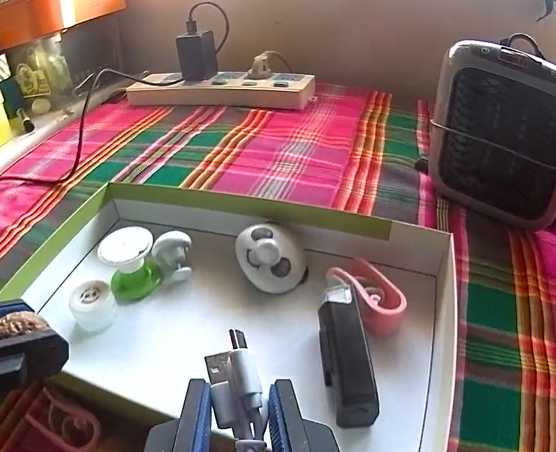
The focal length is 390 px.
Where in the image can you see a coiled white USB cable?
(242, 408)

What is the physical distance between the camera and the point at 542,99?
0.216 metres

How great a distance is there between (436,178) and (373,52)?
32.1cm

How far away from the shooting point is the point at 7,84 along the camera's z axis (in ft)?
1.817

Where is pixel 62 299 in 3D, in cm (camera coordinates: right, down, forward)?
(-13.9, 4.4, 22.5)

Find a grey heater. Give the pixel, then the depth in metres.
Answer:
(507, 132), 0.245 metres

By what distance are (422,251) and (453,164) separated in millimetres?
97

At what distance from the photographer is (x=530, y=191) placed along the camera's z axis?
250 mm

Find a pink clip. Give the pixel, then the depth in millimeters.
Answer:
[373, 299], 202 millimeters

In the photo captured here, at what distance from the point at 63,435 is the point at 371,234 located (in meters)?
0.200

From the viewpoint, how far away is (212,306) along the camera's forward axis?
22.0 centimetres

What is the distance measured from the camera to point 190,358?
0.631 feet

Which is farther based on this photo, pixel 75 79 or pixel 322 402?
pixel 75 79

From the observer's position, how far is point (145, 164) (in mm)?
365

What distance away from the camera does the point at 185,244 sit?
239 mm

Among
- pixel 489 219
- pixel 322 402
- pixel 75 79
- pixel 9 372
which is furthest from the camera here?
pixel 75 79

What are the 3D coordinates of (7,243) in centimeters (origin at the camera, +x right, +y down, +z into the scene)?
(-23.1, 0.7, 28.3)

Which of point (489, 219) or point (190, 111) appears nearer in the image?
point (489, 219)

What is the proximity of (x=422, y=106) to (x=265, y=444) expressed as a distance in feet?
1.611

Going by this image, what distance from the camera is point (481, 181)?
27.3cm
